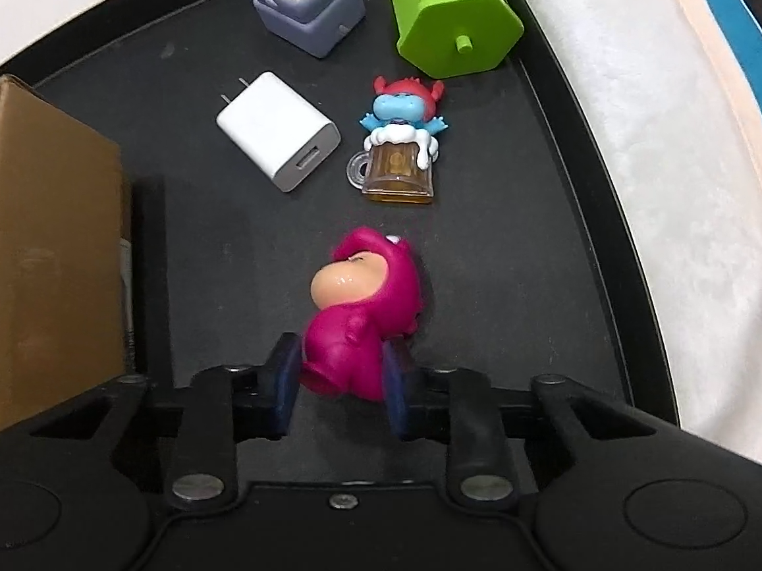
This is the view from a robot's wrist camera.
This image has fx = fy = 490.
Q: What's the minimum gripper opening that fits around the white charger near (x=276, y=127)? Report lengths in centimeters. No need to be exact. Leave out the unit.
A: 4
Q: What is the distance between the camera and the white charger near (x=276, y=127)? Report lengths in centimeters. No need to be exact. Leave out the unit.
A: 22
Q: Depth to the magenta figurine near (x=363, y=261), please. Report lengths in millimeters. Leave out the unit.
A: 177
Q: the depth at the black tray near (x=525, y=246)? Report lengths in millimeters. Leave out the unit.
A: 196
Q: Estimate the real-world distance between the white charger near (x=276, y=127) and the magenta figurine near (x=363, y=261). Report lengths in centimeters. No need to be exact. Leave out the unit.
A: 8
